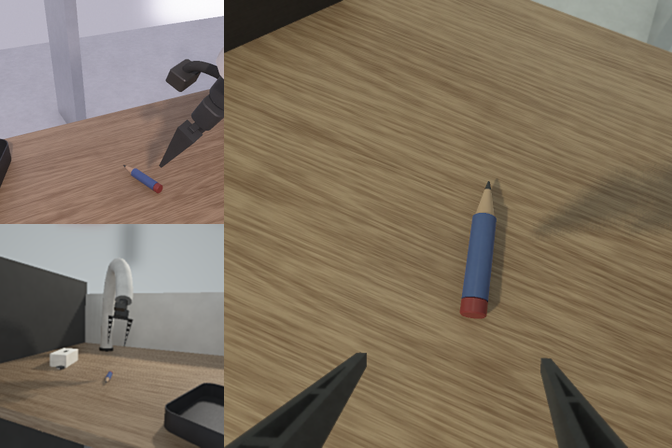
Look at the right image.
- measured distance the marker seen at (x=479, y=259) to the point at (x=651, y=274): 13.6 cm
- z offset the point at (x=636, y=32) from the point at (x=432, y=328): 152.8 cm
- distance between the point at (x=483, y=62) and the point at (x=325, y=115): 15.8 cm
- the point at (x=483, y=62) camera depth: 35.1 cm
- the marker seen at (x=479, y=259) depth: 24.3 cm
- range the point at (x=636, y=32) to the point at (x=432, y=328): 208.8 cm
